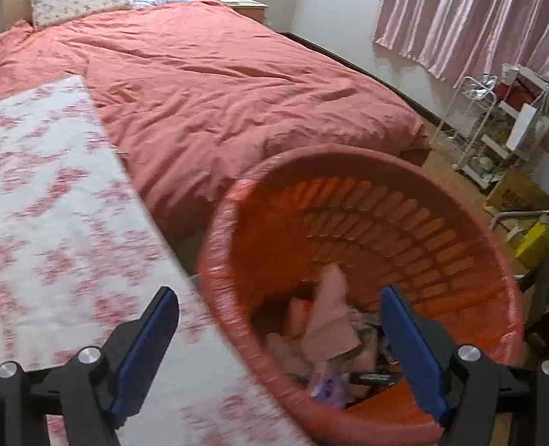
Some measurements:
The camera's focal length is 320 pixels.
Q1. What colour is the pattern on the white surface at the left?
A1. Pinkish red

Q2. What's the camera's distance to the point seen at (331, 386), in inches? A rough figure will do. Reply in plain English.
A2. Somewhere near 13 inches.

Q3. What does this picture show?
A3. A gripper's two fingers reach towards a round plastic basket holding some small items, beside a patterned white surface, with a bed behind.

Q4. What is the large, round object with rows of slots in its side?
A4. A plastic basket

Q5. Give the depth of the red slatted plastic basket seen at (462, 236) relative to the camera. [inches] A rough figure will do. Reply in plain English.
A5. Around 11 inches.

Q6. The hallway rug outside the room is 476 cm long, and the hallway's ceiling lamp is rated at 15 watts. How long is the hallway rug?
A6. 476 cm

